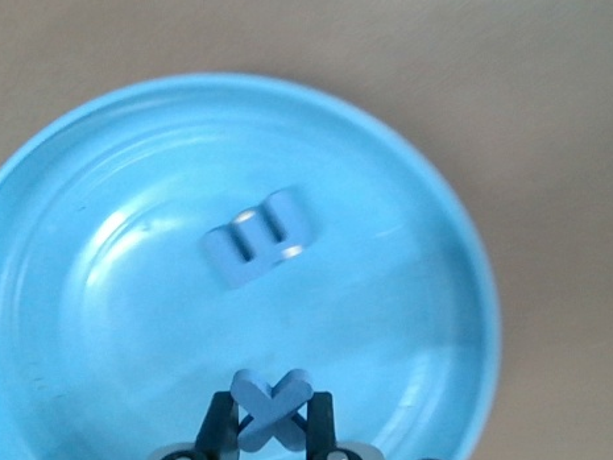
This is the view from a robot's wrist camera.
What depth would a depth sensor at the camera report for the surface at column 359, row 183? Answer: 0.189 metres.
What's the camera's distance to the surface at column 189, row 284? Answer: 0.199 metres.
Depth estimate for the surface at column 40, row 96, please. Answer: 0.190 metres.
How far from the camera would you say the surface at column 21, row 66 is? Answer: 0.187 metres.
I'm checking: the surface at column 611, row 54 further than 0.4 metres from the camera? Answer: No.
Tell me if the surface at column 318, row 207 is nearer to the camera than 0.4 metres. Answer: Yes.
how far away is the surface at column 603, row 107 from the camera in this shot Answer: 0.197 metres.
